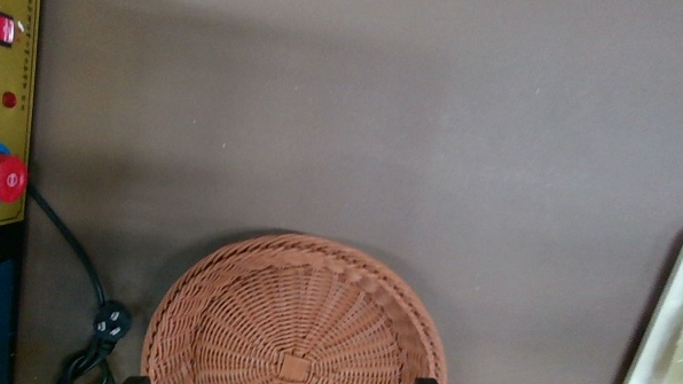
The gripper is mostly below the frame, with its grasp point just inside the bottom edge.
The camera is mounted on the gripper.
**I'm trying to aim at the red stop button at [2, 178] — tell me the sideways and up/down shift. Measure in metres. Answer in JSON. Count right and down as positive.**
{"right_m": -0.249, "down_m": -0.069}

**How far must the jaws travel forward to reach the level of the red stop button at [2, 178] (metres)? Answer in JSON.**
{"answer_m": 0.219}

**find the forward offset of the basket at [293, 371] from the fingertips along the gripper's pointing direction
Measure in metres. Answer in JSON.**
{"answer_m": 0.286}

